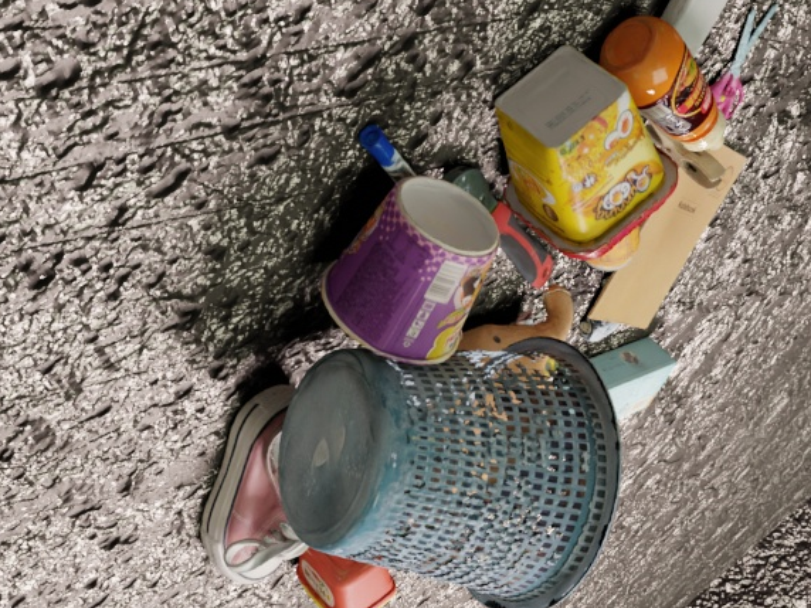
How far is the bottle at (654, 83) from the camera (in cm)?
102.7
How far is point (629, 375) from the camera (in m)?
1.476
